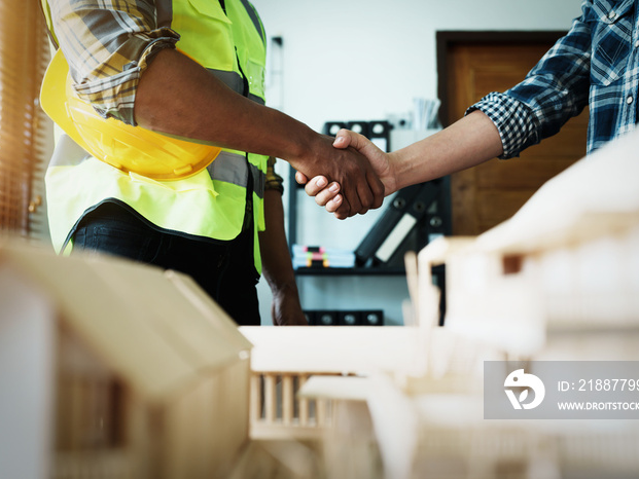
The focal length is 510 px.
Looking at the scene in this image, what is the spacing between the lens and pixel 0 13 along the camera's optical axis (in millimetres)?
1890

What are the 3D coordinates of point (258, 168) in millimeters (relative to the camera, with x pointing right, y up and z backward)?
(-133, 157, -1110)

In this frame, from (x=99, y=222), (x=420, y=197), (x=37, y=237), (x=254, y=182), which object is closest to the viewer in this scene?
(x=99, y=222)

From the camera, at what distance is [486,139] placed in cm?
114

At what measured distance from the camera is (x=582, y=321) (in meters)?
0.21

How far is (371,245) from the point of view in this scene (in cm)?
245

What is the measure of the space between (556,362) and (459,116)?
2.79 meters

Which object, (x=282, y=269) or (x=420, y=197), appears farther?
(x=420, y=197)

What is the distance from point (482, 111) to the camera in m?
1.16

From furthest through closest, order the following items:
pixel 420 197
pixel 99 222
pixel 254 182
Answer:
pixel 420 197, pixel 254 182, pixel 99 222

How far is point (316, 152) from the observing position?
0.98 metres

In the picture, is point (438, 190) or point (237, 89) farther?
point (438, 190)

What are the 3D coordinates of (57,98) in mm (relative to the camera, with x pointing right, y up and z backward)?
(-427, 230, -826)

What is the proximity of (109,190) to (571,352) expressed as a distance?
775 millimetres

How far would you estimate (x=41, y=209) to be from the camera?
6.82 ft

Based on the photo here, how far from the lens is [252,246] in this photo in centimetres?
108

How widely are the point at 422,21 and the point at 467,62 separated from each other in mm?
343

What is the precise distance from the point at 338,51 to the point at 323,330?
2.58 metres

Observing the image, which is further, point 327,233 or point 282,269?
point 327,233

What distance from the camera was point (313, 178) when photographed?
1037 mm

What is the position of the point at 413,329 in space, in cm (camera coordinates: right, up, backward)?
(8, -8, -43)

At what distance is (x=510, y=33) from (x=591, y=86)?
6.75ft

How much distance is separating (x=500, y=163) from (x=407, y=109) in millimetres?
588
